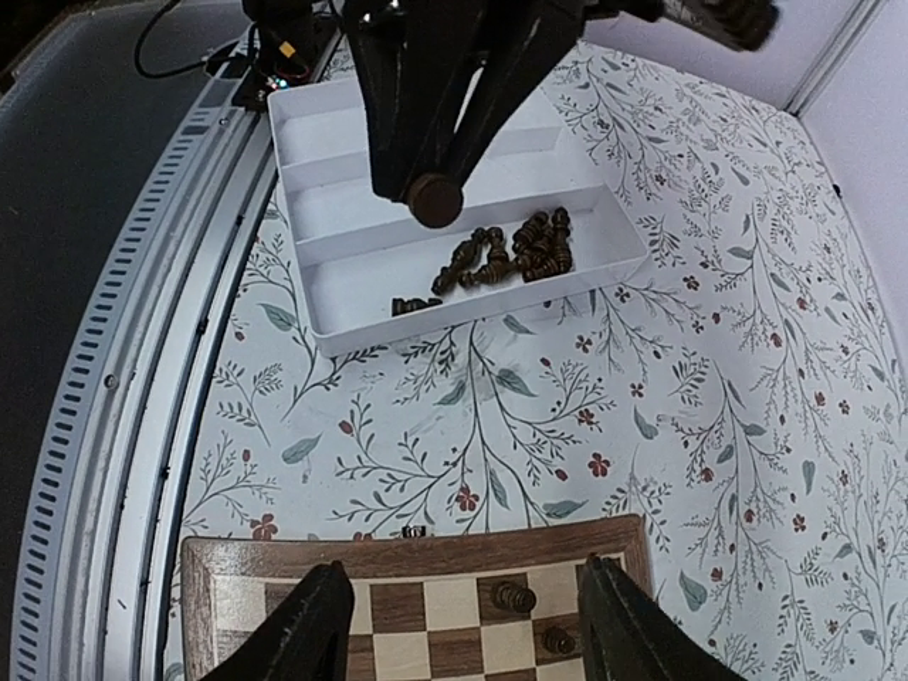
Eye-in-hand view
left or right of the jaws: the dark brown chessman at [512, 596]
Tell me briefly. Should be right.
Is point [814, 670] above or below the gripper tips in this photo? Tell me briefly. Point [814, 670] appears below the gripper tips in the photo.
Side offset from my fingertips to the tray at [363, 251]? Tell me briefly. Maybe 7.1 cm left.
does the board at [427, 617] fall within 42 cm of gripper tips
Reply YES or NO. YES
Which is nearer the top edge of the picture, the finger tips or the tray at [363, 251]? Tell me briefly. The tray at [363, 251] is nearer the top of the picture than the finger tips.
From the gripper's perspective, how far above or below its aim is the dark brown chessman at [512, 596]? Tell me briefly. You need 15.6 cm down.
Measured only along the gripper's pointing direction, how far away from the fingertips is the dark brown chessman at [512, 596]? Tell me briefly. That'd be 10.2 cm.
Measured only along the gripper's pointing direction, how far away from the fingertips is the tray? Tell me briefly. Approx. 29.5 cm.
